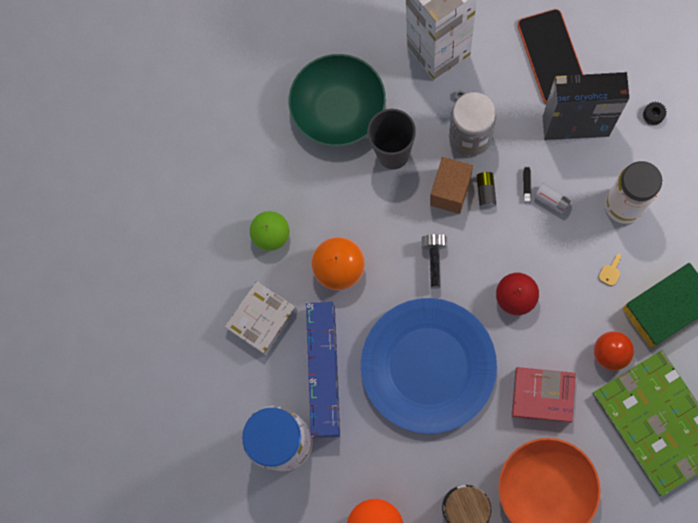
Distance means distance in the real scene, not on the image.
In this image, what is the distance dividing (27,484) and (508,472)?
0.707 metres

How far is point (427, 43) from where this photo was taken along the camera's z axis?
158.4 centimetres

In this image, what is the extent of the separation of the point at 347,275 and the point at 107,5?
61.4cm

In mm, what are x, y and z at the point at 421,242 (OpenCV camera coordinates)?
(109, -28, 1614)

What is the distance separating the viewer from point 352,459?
1.575m

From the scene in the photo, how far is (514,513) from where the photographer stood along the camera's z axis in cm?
152.5

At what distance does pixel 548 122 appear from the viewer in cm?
160.0

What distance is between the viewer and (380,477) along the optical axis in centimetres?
156.7

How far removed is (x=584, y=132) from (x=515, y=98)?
0.403ft

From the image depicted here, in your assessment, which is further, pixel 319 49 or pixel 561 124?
pixel 319 49

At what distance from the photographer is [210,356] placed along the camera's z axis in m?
1.621

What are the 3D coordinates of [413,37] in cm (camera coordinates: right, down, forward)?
(9.7, -34.0, 163.6)

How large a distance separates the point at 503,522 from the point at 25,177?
0.904 metres

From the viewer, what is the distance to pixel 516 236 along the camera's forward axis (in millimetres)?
1629

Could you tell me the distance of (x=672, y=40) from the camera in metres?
1.678
